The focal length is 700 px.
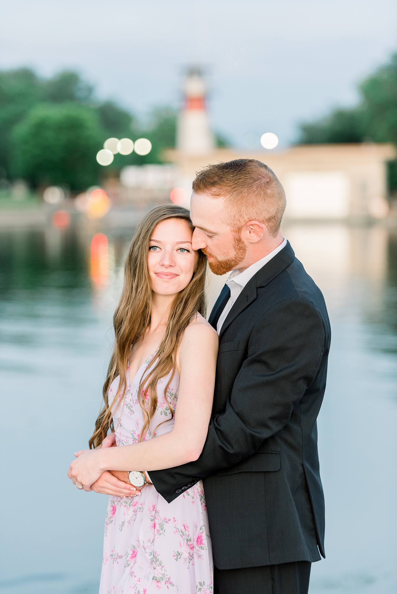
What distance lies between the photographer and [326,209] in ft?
125

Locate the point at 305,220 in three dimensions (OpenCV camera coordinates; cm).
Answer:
(577, -412, 3788)

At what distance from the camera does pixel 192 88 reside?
52.6m

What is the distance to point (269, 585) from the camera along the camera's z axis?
208 centimetres

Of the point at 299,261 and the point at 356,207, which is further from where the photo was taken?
the point at 356,207

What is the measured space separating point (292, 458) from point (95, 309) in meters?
9.50

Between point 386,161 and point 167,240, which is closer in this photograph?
point 167,240

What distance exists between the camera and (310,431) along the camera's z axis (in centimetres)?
211

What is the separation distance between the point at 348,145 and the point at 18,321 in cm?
4403

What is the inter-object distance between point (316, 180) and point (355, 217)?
2.99 m

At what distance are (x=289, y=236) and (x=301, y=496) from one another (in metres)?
25.0

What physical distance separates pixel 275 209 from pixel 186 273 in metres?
0.38

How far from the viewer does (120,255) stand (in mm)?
19672

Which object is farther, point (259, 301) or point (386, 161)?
point (386, 161)

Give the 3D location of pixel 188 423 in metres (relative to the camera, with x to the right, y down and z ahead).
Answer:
(-0.03, 0.36, 1.99)

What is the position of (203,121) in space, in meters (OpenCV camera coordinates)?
(0.38, -12.64, 50.44)

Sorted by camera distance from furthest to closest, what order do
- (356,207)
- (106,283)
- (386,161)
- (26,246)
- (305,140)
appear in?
(305,140)
(386,161)
(356,207)
(26,246)
(106,283)

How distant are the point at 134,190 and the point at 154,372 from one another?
55.4 metres

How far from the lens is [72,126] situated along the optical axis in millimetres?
60469

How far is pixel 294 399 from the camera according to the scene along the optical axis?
196 cm

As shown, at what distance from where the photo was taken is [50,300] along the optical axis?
1241 cm

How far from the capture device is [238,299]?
2.12 metres

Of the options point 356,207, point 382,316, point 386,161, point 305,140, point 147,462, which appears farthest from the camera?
point 305,140
